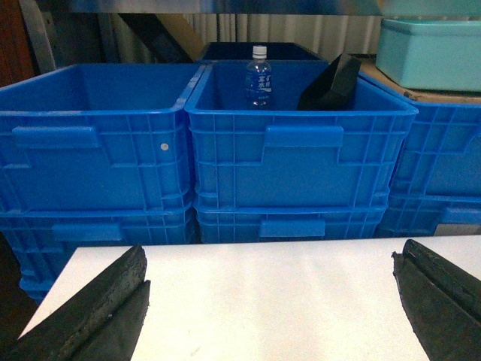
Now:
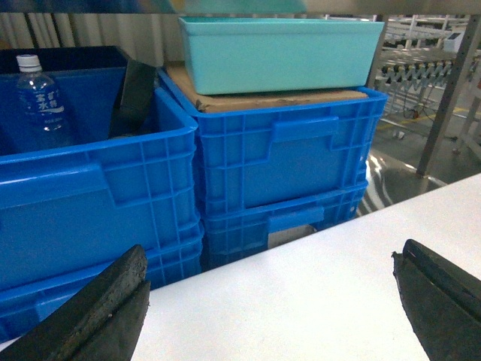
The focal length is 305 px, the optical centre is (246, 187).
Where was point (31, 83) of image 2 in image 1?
[256, 67]
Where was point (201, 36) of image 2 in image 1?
[422, 36]
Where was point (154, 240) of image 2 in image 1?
[351, 198]
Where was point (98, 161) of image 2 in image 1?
[341, 125]
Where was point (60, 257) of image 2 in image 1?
[286, 193]
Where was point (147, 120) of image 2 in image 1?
[342, 106]
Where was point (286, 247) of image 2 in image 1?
[460, 238]
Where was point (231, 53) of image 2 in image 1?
[446, 52]
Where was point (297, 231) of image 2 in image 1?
[467, 229]
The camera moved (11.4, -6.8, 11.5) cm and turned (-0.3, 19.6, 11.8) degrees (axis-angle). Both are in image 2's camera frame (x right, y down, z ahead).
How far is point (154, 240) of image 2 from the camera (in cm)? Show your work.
In image 1: (351, 198)
Lens distortion: small
Without the rotation = (351, 198) rotated by (0.3, -19.6, -11.8) degrees = (243, 186)
Disparity in x = 243 - 154 = 89 px
Pixels from centre = 243 - 246 = -3 px
Depth = (focal length * move right - pixels from centre * move ahead) / disparity = (305 * 11.4 - (-3) * 11.5) / 89 = (3477 - (-34.5)) / 89 = 3511.5 / 89 = 39.5 cm
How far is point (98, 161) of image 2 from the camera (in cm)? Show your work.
In image 1: (341, 125)
Lens distortion: small
Without the rotation = (341, 125) rotated by (0.3, -19.6, -11.8) degrees = (220, 119)
Disparity in x = 220 - 98 = 122 px
Pixels from centre = 220 - 246 = -26 px
Depth = (focal length * move right - pixels from centre * move ahead) / disparity = (305 * 11.4 - (-26) * 11.5) / 122 = (3477 - (-299)) / 122 = 3776 / 122 = 31.0 cm
